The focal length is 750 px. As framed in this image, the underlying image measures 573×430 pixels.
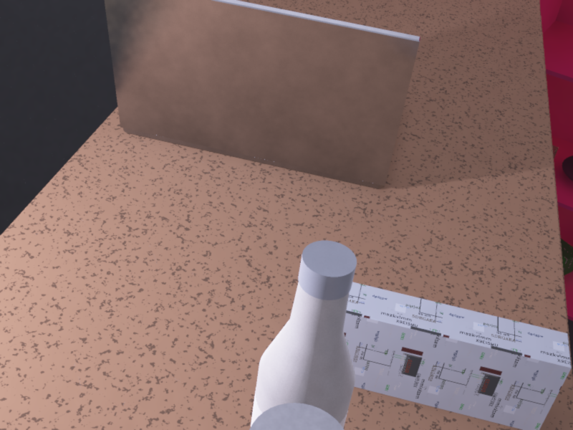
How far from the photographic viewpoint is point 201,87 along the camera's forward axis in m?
0.822

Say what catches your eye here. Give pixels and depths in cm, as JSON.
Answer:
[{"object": "box", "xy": [454, 357], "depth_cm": 58.6}, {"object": "laptop", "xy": [262, 84], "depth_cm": 79.9}, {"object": "bottle", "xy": [313, 338], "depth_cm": 42.0}]

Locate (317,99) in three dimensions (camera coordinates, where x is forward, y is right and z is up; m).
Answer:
(0.795, 0.033, 0.123)

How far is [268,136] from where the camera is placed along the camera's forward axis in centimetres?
85.1

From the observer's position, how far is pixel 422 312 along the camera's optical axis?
0.594 metres

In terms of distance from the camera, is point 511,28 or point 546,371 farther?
point 511,28

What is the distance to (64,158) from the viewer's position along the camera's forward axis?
7.530 feet

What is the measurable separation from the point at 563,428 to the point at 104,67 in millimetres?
2458

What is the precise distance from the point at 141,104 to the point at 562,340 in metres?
0.525

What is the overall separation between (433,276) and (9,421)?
419 mm

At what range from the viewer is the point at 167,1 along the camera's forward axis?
751mm

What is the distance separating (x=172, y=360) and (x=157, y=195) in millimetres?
236

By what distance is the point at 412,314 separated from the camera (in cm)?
59.1

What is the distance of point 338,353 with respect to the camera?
43.2cm

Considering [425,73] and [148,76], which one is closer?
[148,76]

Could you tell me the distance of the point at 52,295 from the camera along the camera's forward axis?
0.677 meters

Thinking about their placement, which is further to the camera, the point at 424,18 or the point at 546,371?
the point at 424,18

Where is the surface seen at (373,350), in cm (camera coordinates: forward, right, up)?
(60.2, 7.0, -11.0)
